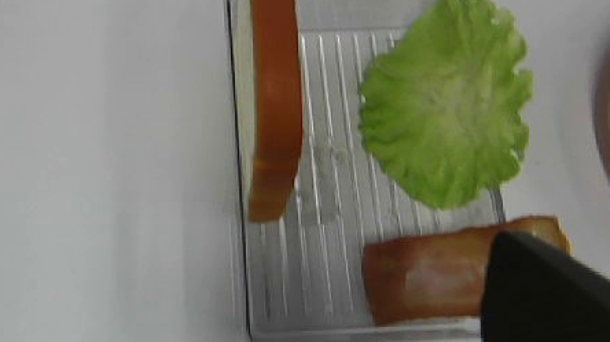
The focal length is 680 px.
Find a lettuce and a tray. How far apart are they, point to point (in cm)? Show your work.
Lettuce: pixel (445, 132), depth ~ 37.5 cm
Tray: pixel (298, 260), depth ~ 37.4 cm
Offset in the image plane ~ 10.8 cm
Depth offset = 37.5 - 37.4 = 0.1 cm
Distance = sqrt(offset in the image plane**2 + depth offset**2) = sqrt(10.8**2 + 0.1**2) = 10.8 cm
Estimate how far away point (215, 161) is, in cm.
39.1
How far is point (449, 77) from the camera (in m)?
0.38
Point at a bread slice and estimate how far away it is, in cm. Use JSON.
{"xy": [265, 39], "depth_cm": 27.5}
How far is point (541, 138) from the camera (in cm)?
40.6
